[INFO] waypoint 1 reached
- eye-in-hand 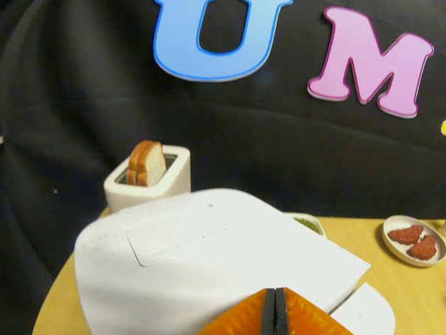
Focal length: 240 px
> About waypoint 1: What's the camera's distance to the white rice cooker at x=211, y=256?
about 18.1 centimeters
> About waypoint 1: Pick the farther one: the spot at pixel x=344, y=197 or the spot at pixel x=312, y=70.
the spot at pixel x=344, y=197
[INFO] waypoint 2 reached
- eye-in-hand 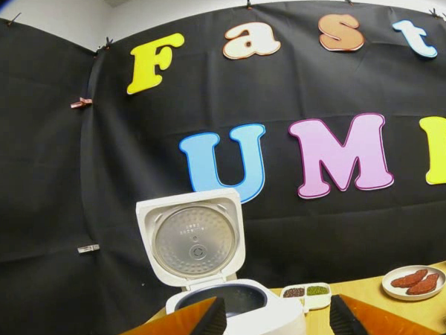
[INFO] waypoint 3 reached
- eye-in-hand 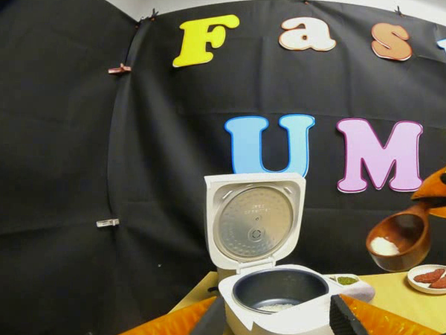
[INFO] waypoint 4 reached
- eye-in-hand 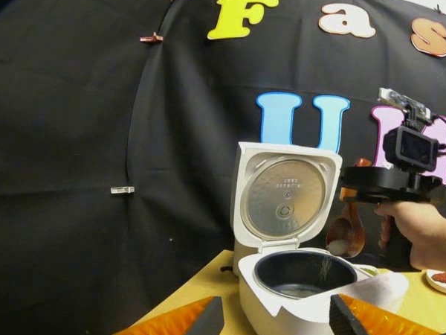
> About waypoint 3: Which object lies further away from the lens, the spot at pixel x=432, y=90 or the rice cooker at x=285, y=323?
the spot at pixel x=432, y=90
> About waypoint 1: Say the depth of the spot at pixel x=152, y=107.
about 56.7 centimeters
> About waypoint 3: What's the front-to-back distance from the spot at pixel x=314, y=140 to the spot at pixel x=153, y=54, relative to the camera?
about 18.3 centimeters
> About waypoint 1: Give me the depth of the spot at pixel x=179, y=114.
about 57.4 centimeters
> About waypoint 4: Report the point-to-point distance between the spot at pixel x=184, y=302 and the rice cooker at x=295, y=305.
about 35.3 centimeters
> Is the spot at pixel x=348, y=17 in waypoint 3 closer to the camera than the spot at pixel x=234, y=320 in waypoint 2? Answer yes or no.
no
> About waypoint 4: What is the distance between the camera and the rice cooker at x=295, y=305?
about 25.3 centimeters
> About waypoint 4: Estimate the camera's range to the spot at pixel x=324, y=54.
about 77.3 centimeters
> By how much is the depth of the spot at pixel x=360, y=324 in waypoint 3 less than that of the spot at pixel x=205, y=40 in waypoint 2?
89.6 centimeters
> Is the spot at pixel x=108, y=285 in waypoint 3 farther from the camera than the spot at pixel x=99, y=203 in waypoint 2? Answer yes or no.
no
